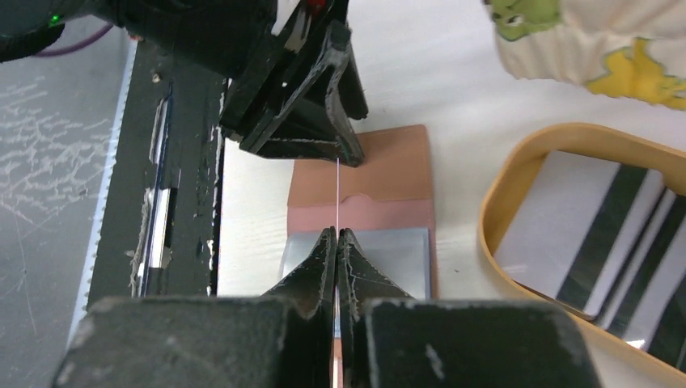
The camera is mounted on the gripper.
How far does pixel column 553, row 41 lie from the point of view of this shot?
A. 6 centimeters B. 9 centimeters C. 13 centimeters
C. 13 centimeters
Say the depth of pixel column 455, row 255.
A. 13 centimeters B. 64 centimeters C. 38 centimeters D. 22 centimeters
D. 22 centimeters
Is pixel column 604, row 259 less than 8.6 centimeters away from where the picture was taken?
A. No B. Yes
A. No
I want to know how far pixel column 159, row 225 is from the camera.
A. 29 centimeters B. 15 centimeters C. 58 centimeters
A. 29 centimeters
